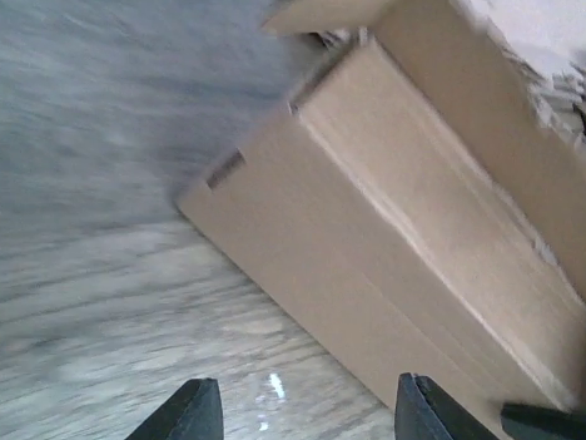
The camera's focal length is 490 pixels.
- What's the z-distance of the spot at <39, 149> from the camera in cm? Digits only.
= 19.1
- Between the spot at <157, 267> and the spot at <403, 381>, what's closest to the camera?
= spot at <403, 381>
- Compute the depth of the spot at <278, 136> in camera coordinates. Give it in cm. Digits only.
= 14.5
- Which one's nearer, the spot at <452, 62> or the spot at <25, 202>?
= spot at <452, 62>
- Estimate the distance from the camera to the spot at <40, 346>. Give it in cm. Digits only.
= 17.2
- what is distance between the spot at <39, 149> and the spot at <452, 62>
Give it in cm. Digits only.
= 15.4
- Find the real distance, not the image one, between the spot at <403, 381> and the spot at <40, 346>. Give it in cm. Digits only.
= 13.7
